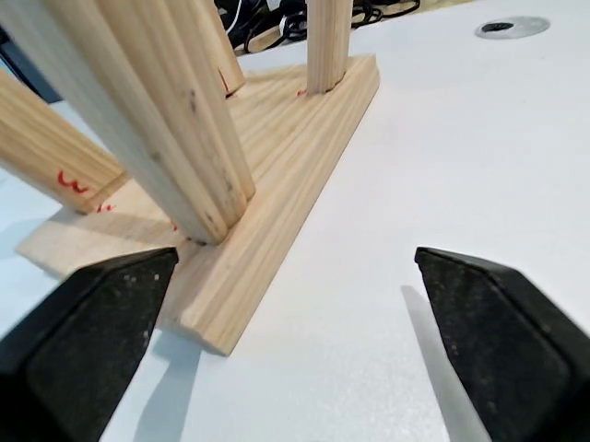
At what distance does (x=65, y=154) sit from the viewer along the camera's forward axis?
0.169 m

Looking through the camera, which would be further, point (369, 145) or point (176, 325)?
point (369, 145)

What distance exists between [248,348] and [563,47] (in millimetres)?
296

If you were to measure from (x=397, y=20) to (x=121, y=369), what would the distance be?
1.419 feet

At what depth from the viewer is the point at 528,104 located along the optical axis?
0.535ft

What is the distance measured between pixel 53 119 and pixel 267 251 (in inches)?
6.13

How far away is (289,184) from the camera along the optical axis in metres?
0.134

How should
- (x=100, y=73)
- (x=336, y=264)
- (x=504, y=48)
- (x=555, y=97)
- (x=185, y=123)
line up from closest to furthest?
1. (x=100, y=73)
2. (x=185, y=123)
3. (x=336, y=264)
4. (x=555, y=97)
5. (x=504, y=48)

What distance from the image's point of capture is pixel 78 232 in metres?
0.157

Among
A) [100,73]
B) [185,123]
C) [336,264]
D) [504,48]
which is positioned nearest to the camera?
[100,73]

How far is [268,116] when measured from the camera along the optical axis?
0.625ft

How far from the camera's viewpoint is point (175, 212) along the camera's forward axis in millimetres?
104

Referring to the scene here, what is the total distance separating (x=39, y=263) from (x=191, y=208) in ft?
0.383

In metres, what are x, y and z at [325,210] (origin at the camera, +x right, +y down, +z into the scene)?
(0.017, -0.015, 0.149)

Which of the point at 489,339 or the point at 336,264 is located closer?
the point at 489,339

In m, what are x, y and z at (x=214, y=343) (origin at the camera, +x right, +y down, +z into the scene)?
(-0.030, 0.039, 0.104)

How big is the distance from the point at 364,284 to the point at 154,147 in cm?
8.9

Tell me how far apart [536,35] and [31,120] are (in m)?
0.364

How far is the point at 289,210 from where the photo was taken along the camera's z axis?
13.5 cm

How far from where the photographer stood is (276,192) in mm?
130

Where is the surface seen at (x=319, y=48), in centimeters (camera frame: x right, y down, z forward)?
(1.6, -12.0, 17.7)

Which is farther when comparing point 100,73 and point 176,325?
point 176,325

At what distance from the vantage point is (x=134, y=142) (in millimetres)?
77
